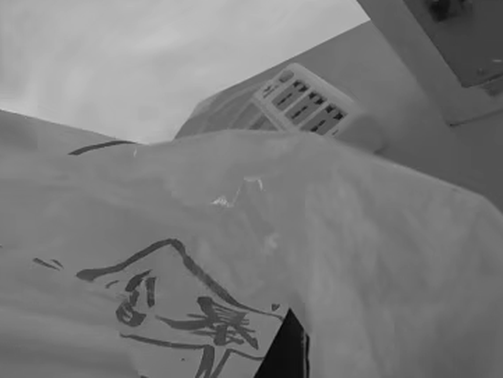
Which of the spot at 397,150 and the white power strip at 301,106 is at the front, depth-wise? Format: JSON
{"value": "spot at 397,150"}
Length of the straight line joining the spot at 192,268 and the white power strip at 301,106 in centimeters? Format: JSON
{"value_cm": 35.2}
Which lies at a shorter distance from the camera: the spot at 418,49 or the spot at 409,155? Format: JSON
{"value": "spot at 418,49"}
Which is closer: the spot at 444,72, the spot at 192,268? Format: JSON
{"value": "spot at 192,268"}
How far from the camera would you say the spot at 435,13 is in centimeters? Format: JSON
{"value_cm": 31.8}
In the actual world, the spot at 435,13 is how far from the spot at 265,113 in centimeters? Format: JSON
{"value_cm": 21.6}
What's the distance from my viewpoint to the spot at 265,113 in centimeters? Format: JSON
{"value_cm": 51.0}
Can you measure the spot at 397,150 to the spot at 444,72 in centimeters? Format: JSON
{"value_cm": 8.0}
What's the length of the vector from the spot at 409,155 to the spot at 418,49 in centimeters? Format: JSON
{"value_cm": 8.4}
